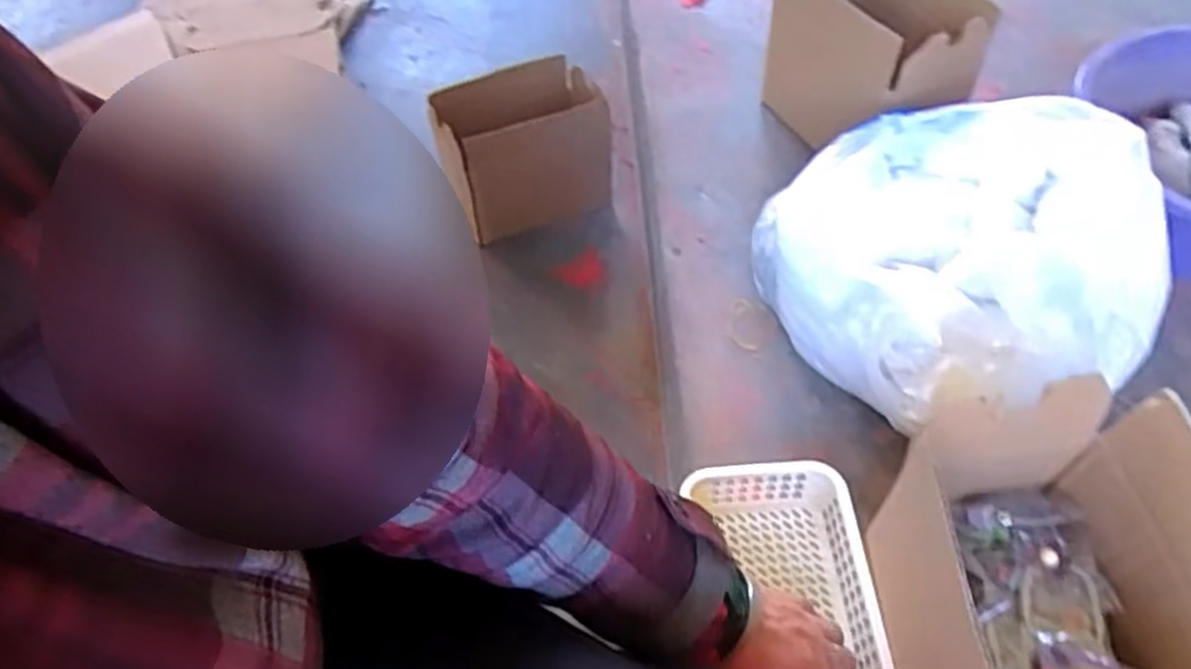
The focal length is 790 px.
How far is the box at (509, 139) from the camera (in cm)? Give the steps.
Edge pixels: (440, 165), (609, 112)
Actual span ≈ 23.8 cm
Apparent span = √((609 - 440)² + (165 - 112)²) = 177 px
Depth = focal length × actual span / apparent span = 790 × 23.8 / 177 = 106.2 cm
